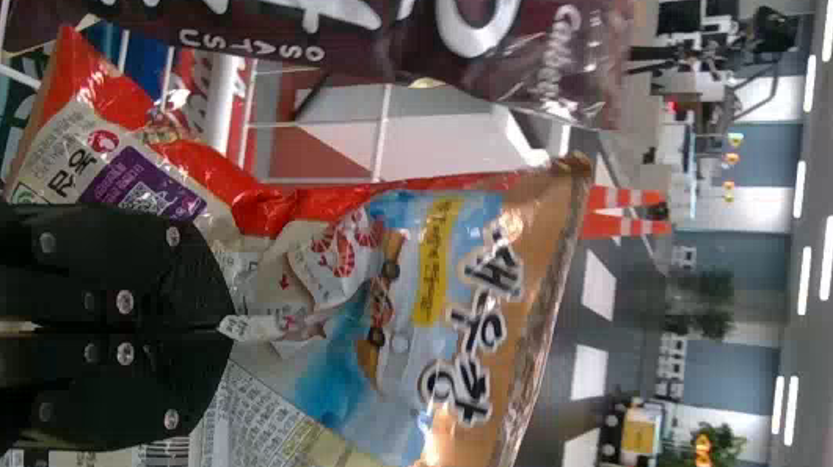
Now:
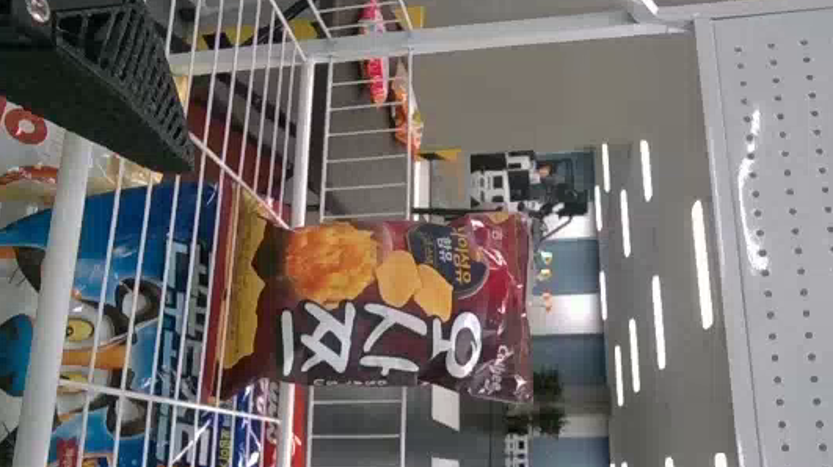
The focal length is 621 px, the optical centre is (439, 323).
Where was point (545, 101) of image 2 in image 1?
out of view
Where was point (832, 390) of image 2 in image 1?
out of view
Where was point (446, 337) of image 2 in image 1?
out of view
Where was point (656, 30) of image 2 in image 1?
out of view
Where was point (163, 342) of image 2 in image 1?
hidden
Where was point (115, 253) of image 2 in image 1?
out of view
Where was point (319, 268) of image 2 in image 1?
out of view
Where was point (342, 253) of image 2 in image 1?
out of view
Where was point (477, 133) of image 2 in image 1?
out of view
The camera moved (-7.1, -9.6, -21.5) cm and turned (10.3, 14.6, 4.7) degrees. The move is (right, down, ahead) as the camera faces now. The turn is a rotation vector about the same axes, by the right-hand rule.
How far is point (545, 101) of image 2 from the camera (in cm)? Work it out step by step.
Match in image 1: out of view, so can't triangulate
Estimated depth ≈ 215.4 cm
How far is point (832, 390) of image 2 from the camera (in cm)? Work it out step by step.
Match in image 1: out of view, so can't triangulate
Estimated depth ≈ 43.9 cm
